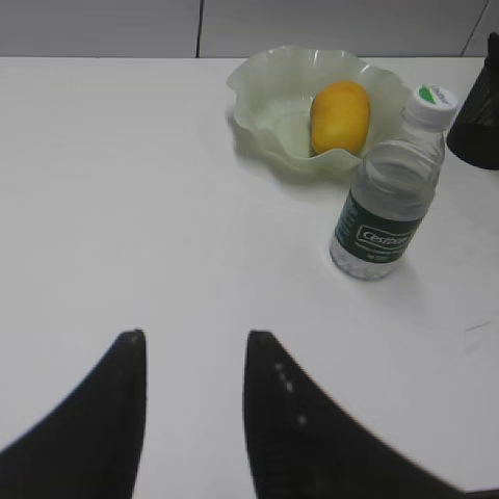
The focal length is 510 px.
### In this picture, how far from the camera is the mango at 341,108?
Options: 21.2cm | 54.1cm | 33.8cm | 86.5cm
54.1cm

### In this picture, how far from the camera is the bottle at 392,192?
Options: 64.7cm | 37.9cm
37.9cm

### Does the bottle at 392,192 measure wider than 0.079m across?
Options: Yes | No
No

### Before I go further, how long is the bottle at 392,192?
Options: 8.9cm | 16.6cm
16.6cm

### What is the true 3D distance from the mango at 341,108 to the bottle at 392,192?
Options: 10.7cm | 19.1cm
19.1cm

